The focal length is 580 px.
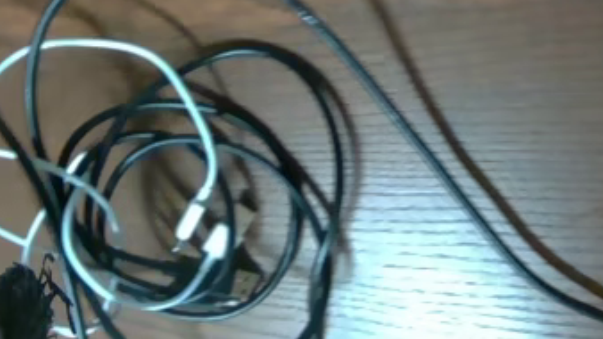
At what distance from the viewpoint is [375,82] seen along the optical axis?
239 millimetres

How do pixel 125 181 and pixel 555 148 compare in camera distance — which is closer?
pixel 555 148

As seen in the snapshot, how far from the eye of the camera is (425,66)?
23.0 cm

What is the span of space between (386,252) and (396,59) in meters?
0.085

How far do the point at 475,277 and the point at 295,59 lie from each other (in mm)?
120

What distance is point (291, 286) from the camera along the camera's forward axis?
0.282 meters

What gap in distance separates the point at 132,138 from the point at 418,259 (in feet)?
0.491

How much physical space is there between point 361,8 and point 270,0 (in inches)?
1.64

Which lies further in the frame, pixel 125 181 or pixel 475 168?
pixel 125 181

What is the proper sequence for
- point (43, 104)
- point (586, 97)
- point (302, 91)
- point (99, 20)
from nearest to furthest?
point (586, 97) → point (302, 91) → point (99, 20) → point (43, 104)

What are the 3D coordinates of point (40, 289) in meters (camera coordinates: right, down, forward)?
(-0.042, 0.019, 0.097)

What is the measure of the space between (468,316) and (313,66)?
0.412 ft

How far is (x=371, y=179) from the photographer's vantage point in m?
0.252

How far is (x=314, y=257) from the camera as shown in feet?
0.897

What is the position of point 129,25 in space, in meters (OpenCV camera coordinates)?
(-0.084, -0.070, 0.279)

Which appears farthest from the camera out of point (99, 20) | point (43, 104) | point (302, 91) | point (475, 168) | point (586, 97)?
point (43, 104)

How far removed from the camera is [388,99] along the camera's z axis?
239 mm

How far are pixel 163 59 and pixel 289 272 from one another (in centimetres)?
11.4

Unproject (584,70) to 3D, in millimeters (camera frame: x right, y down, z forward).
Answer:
(105, -37, 208)

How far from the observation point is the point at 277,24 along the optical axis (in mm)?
249

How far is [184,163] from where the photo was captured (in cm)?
28.7

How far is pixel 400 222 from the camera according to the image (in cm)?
25.2
